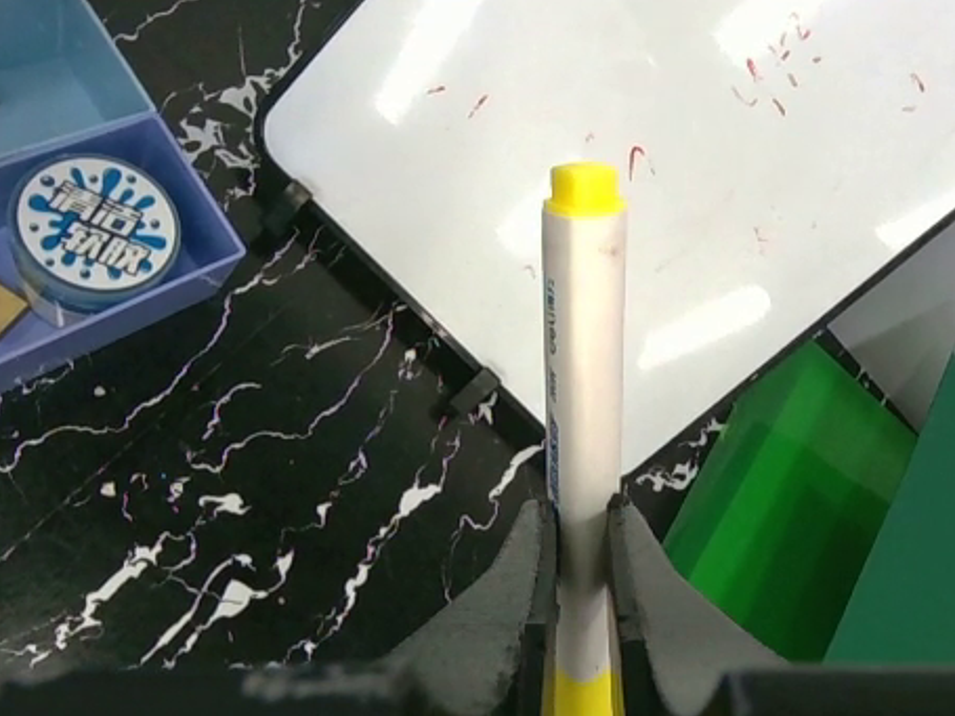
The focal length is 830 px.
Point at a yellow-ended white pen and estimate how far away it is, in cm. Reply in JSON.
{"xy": [582, 211], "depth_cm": 12.0}
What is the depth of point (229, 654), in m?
0.407
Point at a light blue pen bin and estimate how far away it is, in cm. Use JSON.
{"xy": [24, 36], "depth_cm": 39.0}
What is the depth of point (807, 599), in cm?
60.3
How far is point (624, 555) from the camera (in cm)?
11.5
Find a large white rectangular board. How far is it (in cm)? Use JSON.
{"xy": [807, 78], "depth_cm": 42.1}
